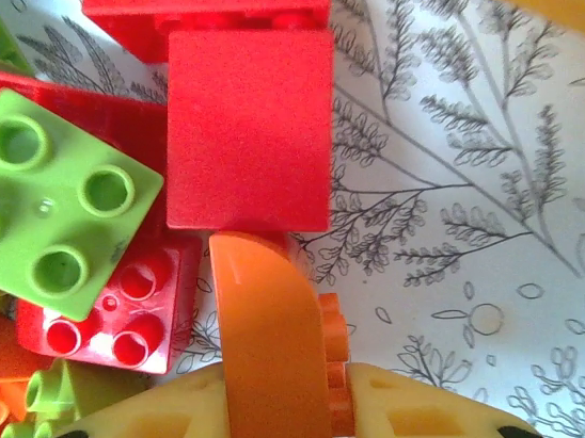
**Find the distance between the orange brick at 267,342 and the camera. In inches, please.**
Around 3.0 inches.

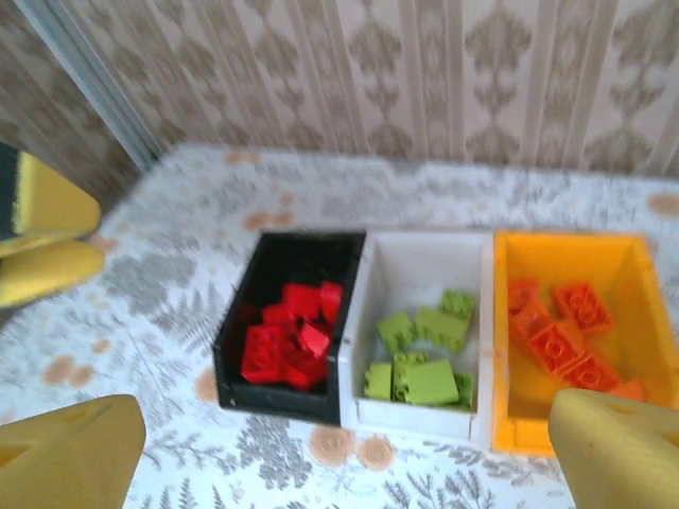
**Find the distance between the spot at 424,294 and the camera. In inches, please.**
Around 17.5 inches.

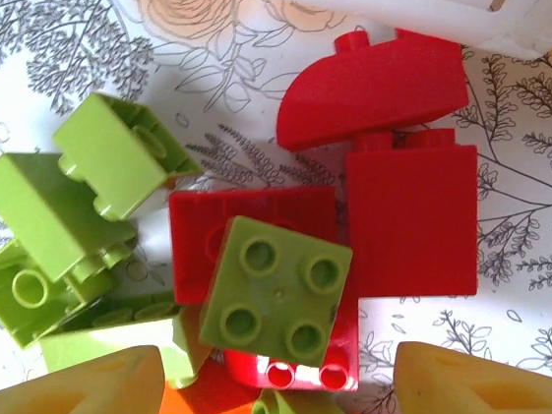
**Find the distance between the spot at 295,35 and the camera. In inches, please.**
Around 4.9 inches.

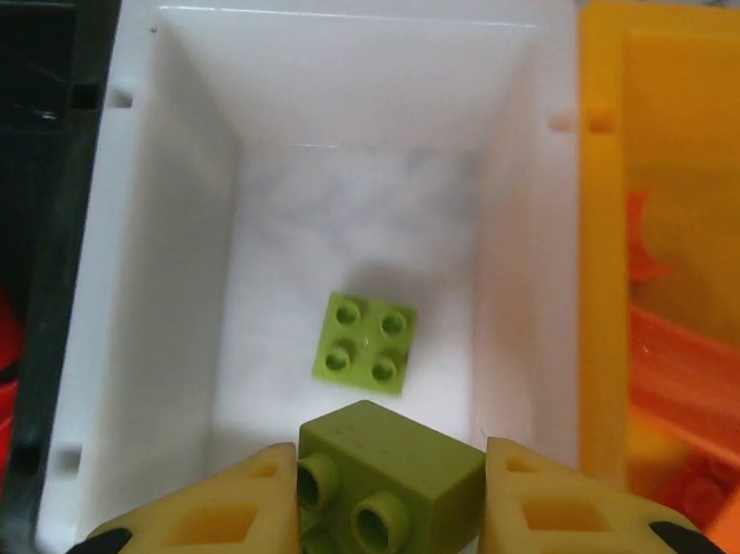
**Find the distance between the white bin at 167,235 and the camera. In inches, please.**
Around 5.5 inches.

